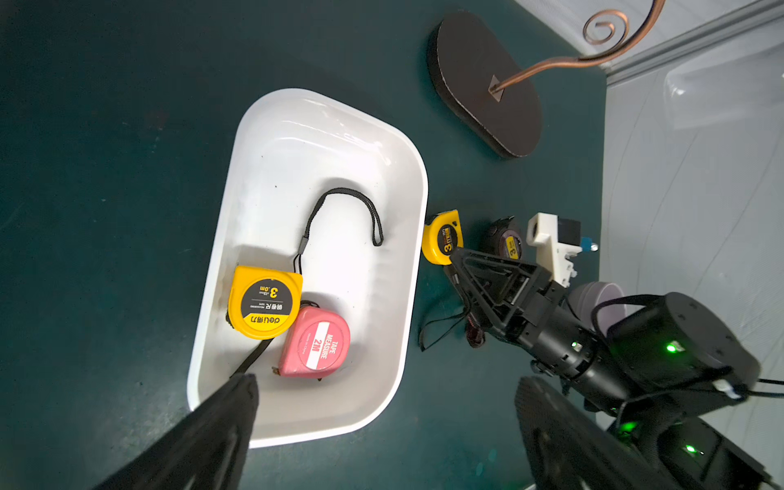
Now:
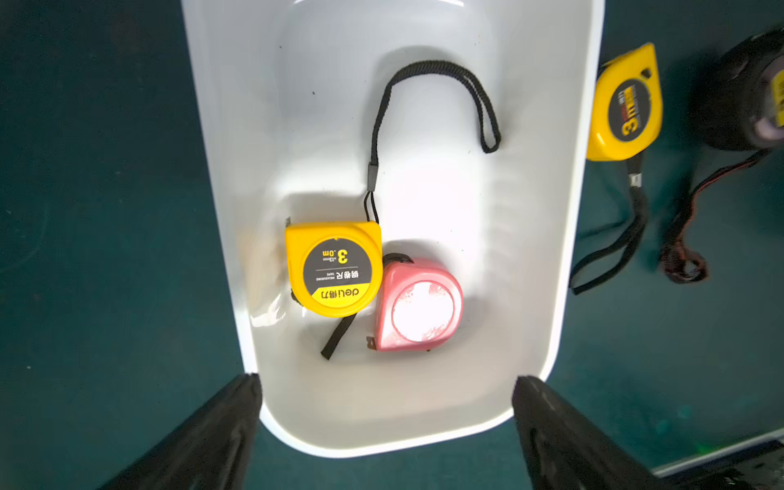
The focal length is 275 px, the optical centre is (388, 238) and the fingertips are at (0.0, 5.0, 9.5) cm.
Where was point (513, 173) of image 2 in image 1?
[389, 260]
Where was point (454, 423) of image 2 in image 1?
[331, 425]
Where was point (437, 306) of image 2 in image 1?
[331, 342]
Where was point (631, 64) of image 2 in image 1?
[448, 217]
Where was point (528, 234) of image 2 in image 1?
[394, 299]
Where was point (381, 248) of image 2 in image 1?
[301, 292]
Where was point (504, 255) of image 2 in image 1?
[379, 312]
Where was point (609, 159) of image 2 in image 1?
[439, 263]
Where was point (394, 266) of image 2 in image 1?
[306, 308]
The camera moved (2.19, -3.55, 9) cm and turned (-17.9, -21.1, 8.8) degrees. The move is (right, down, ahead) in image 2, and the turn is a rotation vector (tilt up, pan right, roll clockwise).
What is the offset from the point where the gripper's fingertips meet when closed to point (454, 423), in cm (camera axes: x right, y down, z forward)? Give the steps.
Same point in image 1: (331, 425)
Lens distortion: small
With the camera's turn undone = (331, 425) rotated by (17.9, 21.1, -8.8) degrees = (454, 317)
Parallax in y = 317 − 423 = -106 px
Pixels from centre = 317 − 238 = 79 px
Depth = (focal length × move down − pixels from centre × move ahead) / parallax = (275 × (-3.55) − 79 × 9) / (-106) = (-976.25 − 711) / (-106) = -1687.25 / (-106) = 15.9 cm
Right of the camera ≈ 3.9 cm
Down from the camera ≈ 10.1 cm
From the fingertips = (right, down, depth) − fingertips = (3.9, 10.1, 15.9) − (0.0, 5.0, 9.5) = (3.9, 5.1, 6.4) cm
Between the fingers? no
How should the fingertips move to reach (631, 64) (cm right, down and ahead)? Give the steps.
Same point in image 1: (448, 217)
Lens distortion: small
With the camera's turn undone = (448, 217) rotated by (17.9, 21.1, -8.8) degrees = (569, 91)
Parallax in x = 569 − 631 = -62 px
Pixels from centre = 569 − 388 = 181 px
Depth = (focal length × move right − pixels from centre × move ahead) / parallax = (275 × 2.19 − 181 × 9) / (-62) = (602.25 − 1629) / (-62) = -1026.75 / (-62) = 16.6 cm
Right of the camera ≈ 14.8 cm
Down from the camera ≈ -9.9 cm
From the fingertips = (right, down, depth) − fingertips = (14.8, -9.9, 16.6) − (0.0, 5.0, 9.5) = (14.8, -14.9, 7.1) cm
Between the fingers? no
